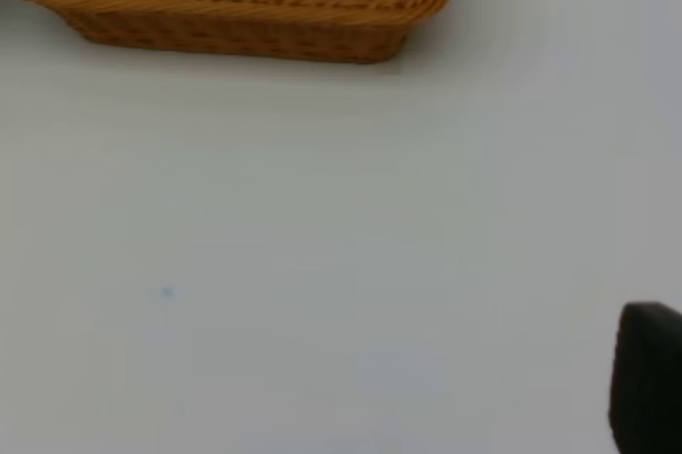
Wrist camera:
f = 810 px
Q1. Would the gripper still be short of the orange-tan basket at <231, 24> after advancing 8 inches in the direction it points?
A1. Yes.

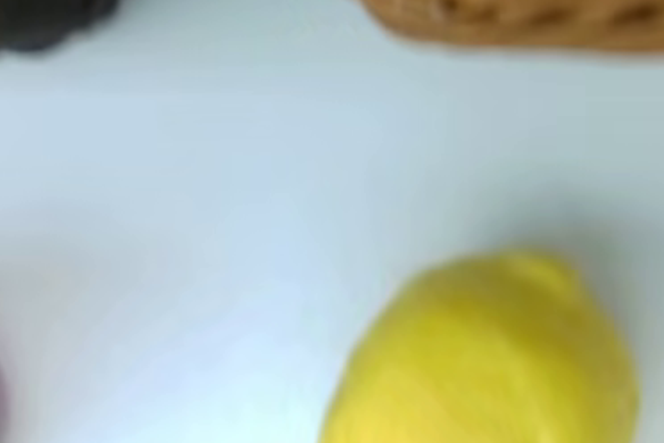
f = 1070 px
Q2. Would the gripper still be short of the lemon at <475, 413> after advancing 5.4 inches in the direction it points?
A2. No.

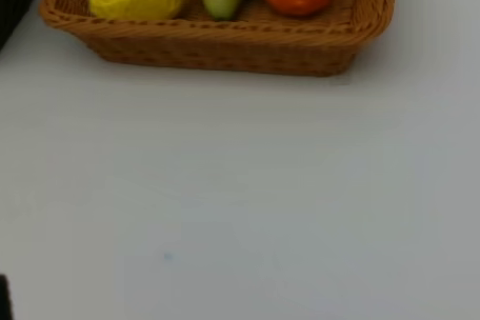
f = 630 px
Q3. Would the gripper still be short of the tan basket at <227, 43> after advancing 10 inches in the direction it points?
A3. Yes.

